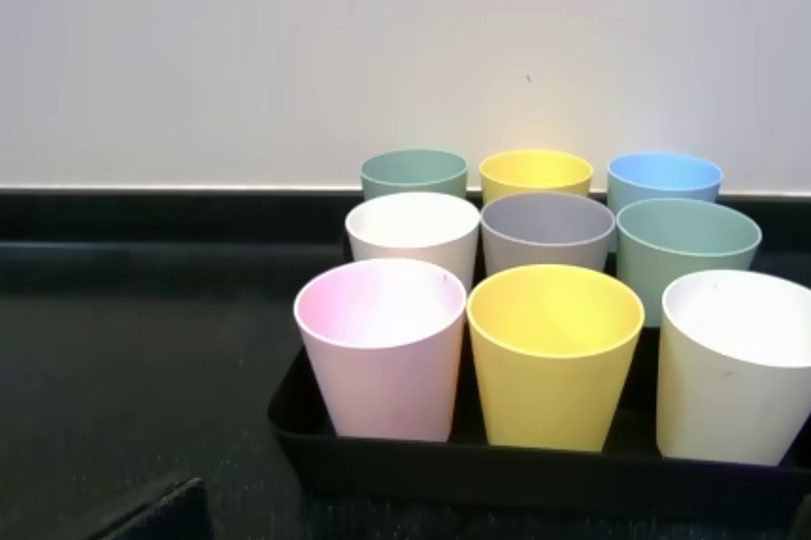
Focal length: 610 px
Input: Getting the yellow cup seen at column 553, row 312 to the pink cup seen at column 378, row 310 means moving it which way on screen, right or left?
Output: left
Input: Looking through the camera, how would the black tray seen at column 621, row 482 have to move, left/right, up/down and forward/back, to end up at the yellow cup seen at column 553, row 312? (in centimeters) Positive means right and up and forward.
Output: -2.5, +7.7, +3.7
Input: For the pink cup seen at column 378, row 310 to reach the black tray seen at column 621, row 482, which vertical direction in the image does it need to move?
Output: down
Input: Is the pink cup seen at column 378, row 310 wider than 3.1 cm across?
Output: Yes.
